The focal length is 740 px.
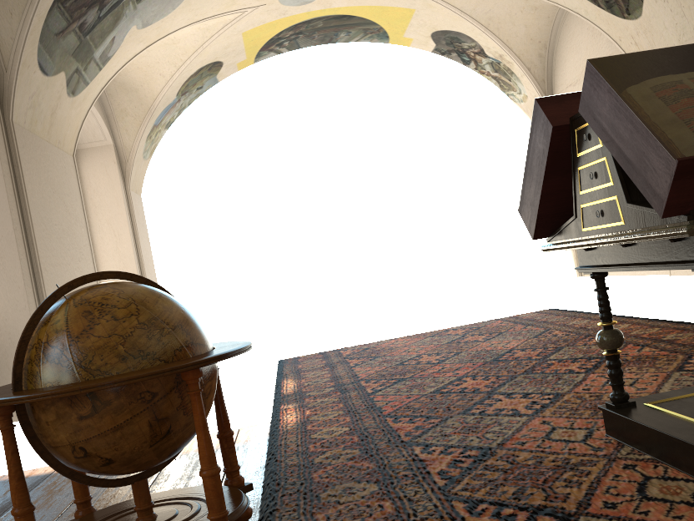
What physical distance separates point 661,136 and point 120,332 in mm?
2332

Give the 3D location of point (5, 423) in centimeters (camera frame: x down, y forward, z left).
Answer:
(68, 311, 142)

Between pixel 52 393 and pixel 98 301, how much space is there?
509 millimetres

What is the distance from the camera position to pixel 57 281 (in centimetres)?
1148

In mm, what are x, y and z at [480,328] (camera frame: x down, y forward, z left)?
(1033, 11113, -2032)

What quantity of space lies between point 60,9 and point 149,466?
9.58 m

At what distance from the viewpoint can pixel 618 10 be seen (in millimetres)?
14165

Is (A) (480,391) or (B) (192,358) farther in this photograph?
(A) (480,391)

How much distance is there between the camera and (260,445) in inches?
230

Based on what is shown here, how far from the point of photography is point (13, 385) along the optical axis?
125 inches

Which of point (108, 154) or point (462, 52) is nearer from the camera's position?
point (108, 154)

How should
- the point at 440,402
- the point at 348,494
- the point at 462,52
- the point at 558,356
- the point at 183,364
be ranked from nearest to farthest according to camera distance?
the point at 183,364
the point at 348,494
the point at 440,402
the point at 558,356
the point at 462,52

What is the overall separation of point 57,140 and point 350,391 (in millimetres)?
8085

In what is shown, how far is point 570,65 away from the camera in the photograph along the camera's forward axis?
18.1m

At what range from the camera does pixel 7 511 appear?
5214mm

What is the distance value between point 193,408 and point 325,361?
24.4ft

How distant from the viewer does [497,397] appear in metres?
5.87

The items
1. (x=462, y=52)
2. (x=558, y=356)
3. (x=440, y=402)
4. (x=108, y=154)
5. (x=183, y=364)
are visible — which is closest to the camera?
(x=183, y=364)

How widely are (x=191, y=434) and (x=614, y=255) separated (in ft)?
7.52

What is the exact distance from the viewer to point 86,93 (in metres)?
13.7

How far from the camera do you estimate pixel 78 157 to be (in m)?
18.1

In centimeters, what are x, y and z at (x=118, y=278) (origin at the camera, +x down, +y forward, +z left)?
(9, 362, 110)

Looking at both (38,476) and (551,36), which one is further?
(551,36)
